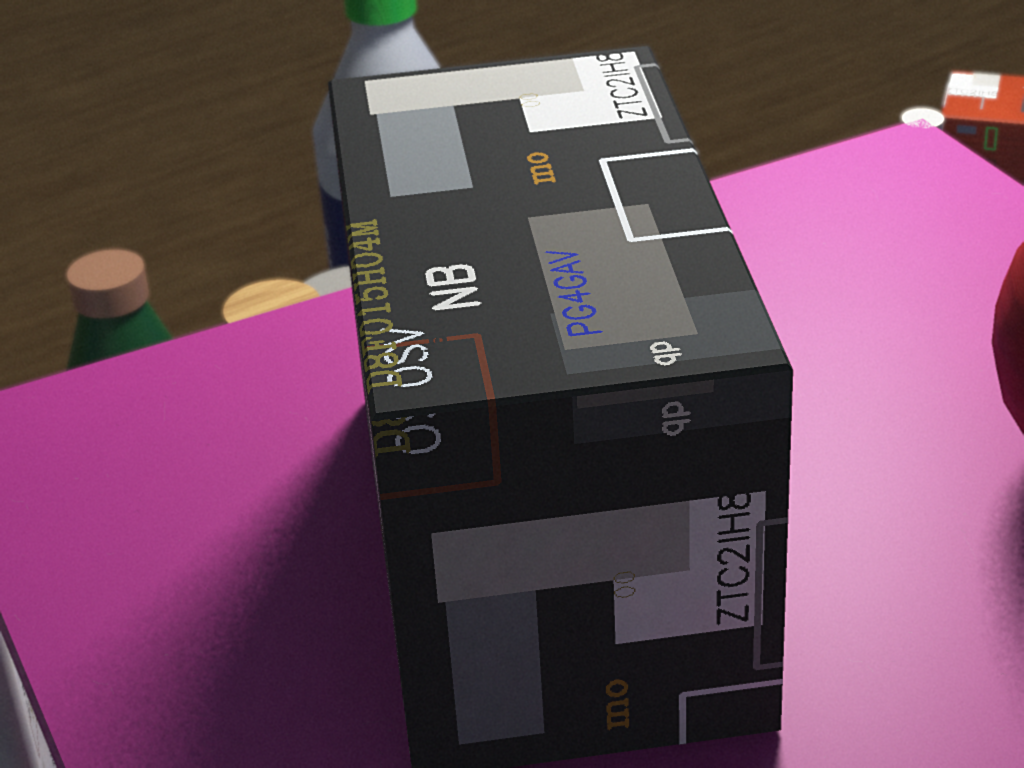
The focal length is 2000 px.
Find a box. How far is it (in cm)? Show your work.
Pixel: (563, 412)
Edges: (368, 429), (792, 379)
Apparent size = √((792 − 368)² + (429 − 379)²) = 427 px
True size ≈ 6.4 cm
Depth = focal length × true size / apparent size = 2000 × 6.4 / 427 = 30.0 cm
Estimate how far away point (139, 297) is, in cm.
78.0
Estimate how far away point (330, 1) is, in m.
3.059
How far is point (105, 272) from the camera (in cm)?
78.0
